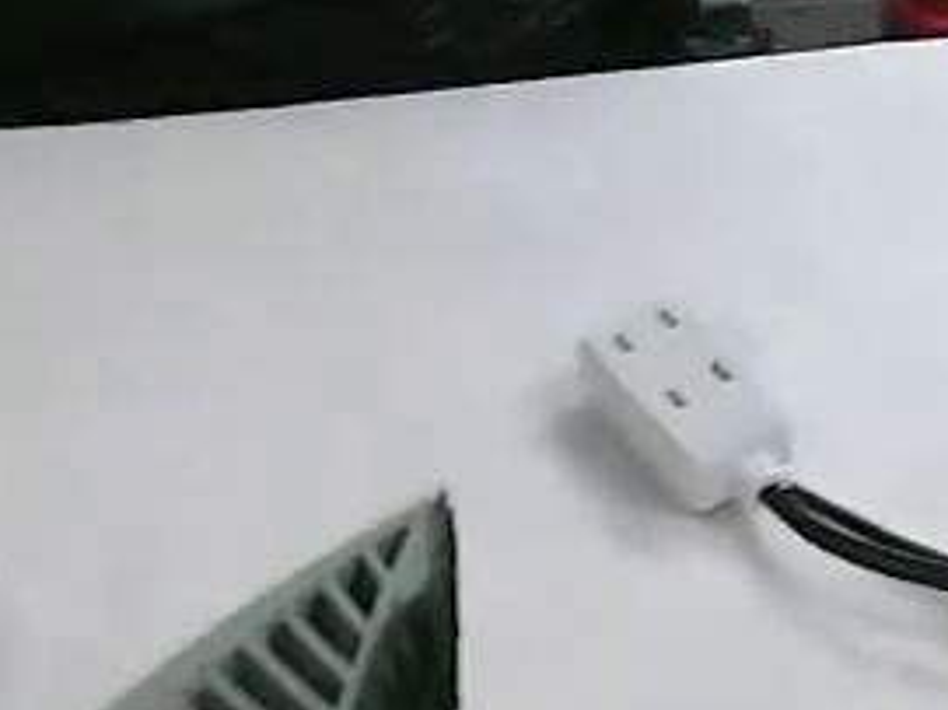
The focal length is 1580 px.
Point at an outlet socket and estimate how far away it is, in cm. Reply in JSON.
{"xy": [683, 403], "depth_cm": 34.1}
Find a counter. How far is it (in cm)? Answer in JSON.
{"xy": [131, 316], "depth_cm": 40.2}
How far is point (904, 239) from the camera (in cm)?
42.9
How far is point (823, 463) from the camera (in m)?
0.355
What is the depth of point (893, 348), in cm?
39.0
